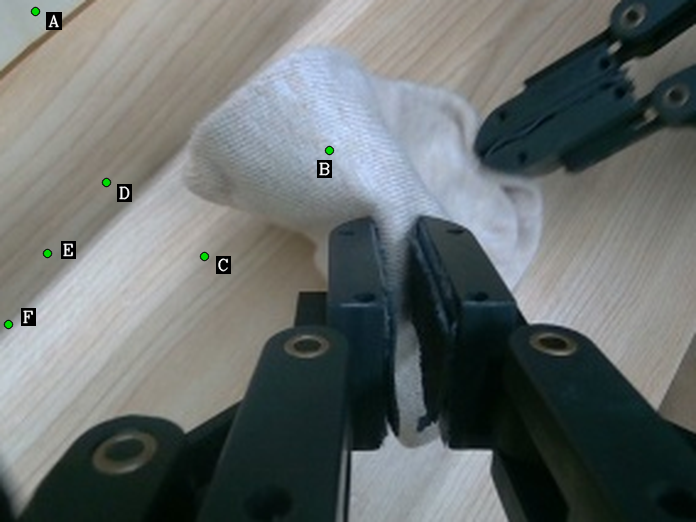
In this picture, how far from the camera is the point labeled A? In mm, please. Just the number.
127

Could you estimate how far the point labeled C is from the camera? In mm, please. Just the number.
144

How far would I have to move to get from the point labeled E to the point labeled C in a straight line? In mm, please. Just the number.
38

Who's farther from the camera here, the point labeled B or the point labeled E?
point labeled E

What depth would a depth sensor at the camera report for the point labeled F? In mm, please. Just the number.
128

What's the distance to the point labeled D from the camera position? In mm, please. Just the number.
140

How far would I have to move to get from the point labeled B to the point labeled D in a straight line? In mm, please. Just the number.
76

